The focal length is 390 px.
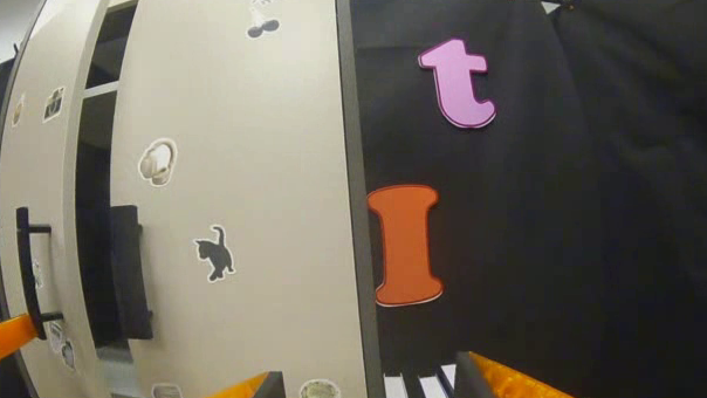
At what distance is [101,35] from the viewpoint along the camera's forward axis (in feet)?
1.61

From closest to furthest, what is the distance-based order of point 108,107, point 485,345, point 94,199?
point 108,107
point 94,199
point 485,345

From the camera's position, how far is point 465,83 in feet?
2.98

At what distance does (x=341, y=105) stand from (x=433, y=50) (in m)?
0.65

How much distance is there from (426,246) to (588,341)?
587mm

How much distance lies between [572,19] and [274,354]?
1278 mm

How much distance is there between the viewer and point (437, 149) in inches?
34.70

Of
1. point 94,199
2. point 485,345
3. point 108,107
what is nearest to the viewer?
point 108,107

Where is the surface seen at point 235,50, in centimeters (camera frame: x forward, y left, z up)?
(39.9, 13.9, 20.0)

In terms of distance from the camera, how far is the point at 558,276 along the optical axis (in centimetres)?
85.8

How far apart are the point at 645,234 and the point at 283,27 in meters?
0.94

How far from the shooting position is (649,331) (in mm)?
676

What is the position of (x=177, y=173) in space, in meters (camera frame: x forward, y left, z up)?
(0.382, 0.194, 0.032)

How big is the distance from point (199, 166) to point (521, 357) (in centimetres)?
92.0

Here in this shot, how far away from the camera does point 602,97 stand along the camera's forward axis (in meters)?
0.85

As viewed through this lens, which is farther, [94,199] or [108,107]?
[94,199]

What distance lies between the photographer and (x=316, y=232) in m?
0.38

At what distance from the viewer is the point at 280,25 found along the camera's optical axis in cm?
40.5

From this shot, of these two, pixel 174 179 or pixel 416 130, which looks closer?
pixel 174 179

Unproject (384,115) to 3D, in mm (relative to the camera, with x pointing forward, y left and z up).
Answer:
(879, -74, 228)

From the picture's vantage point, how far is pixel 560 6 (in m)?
0.96

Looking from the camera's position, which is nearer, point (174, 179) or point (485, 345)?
point (174, 179)

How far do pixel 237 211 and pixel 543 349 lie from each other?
898 mm
